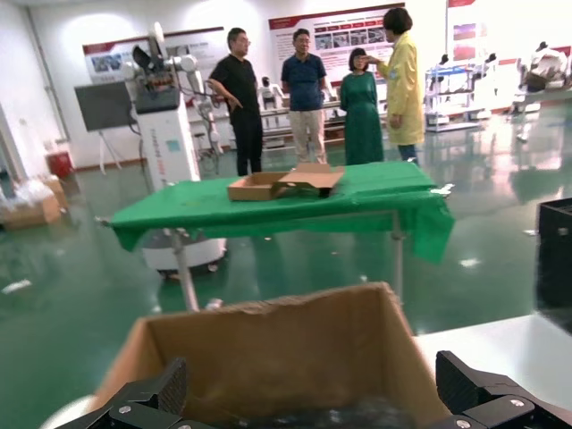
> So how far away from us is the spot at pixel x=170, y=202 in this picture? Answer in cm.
139.0 cm
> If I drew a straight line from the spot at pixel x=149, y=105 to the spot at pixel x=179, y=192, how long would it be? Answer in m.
0.882 m
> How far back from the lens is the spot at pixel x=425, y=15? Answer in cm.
583.8 cm
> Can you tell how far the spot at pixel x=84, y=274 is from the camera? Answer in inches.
98.2 in
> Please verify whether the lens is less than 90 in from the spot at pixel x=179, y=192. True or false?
true
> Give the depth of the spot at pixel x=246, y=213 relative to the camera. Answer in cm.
115.9 cm
